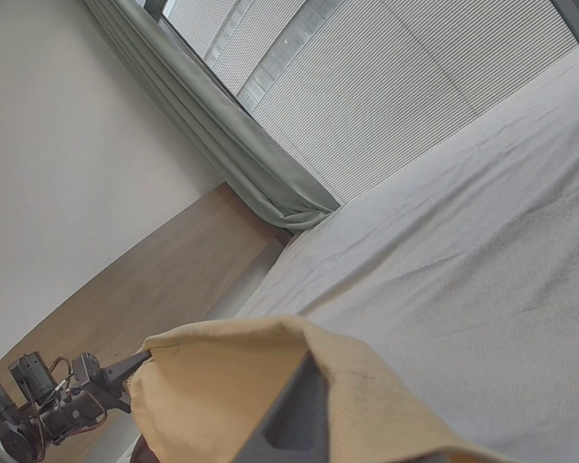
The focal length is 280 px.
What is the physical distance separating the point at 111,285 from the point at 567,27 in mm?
1909

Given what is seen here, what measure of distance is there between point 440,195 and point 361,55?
2.460 feet

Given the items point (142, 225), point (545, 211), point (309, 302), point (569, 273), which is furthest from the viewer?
point (142, 225)

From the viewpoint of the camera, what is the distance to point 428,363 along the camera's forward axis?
0.272 meters

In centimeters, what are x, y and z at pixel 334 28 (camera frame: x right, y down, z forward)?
(15.8, -81.8, 94.4)

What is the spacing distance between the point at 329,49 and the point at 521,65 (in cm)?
77.1

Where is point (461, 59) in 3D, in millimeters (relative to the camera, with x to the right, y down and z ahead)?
(621, -629, 782)

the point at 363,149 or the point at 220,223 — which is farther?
the point at 220,223

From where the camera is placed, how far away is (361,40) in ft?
3.037

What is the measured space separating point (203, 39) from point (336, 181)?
3.389ft

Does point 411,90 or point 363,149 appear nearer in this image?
point 411,90

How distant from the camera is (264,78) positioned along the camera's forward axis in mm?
1220

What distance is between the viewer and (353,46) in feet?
3.125

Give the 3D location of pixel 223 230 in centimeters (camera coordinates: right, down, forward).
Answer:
(-31.5, -0.1, 133.5)

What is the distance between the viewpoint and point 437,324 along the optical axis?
1.002 ft

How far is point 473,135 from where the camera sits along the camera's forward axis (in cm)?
66.6

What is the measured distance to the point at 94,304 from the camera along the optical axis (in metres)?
0.920

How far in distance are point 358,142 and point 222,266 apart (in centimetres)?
82.1

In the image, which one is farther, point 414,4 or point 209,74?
point 209,74

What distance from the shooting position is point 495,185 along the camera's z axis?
404mm

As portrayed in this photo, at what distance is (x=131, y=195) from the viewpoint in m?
1.201

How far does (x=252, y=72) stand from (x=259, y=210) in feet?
2.231

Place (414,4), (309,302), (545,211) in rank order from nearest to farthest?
(545,211), (309,302), (414,4)
